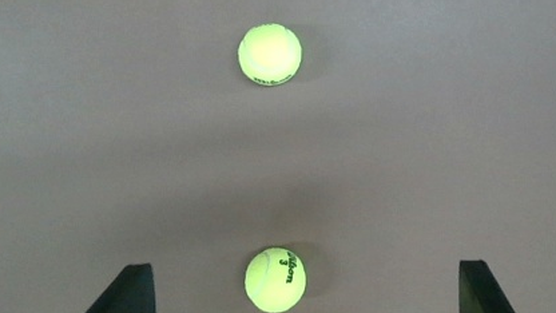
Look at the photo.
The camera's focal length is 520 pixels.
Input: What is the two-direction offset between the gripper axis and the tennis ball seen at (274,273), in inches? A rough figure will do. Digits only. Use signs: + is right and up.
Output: [-2, -7]
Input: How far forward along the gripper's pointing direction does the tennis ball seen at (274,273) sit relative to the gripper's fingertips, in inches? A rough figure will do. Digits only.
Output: 15
